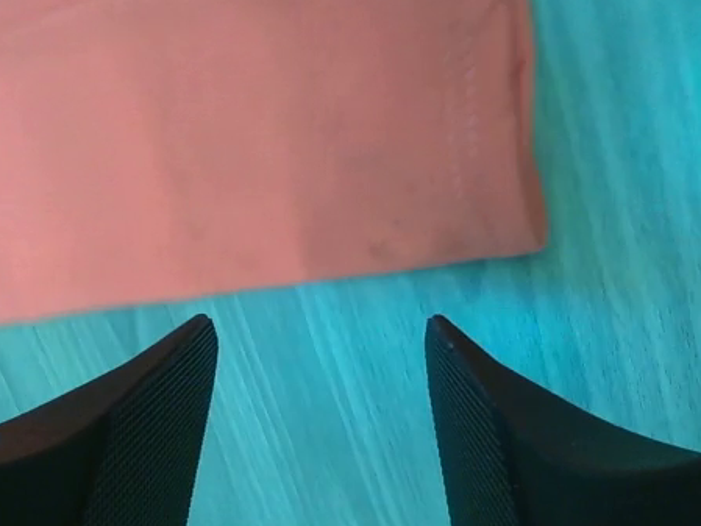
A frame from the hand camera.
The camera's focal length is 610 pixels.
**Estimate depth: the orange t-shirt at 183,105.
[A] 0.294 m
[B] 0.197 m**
[B] 0.197 m

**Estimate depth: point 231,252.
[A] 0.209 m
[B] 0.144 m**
[A] 0.209 m

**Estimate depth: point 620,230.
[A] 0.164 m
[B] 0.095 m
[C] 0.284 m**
[A] 0.164 m

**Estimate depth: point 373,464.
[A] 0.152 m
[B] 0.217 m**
[B] 0.217 m

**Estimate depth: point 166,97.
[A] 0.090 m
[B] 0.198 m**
[B] 0.198 m

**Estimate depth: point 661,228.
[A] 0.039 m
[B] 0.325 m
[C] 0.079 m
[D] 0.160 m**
[D] 0.160 m

